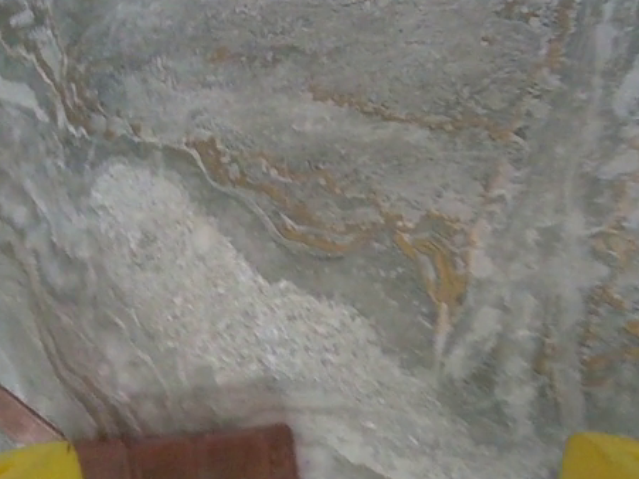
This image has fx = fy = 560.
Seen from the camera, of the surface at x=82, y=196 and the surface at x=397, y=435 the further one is the surface at x=82, y=196.
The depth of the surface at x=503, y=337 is 171 millimeters.
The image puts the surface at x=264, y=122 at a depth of 212 millimeters.
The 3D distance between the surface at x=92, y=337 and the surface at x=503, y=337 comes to 169 millimeters.
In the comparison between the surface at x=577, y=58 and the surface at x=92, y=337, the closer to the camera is the surface at x=577, y=58.
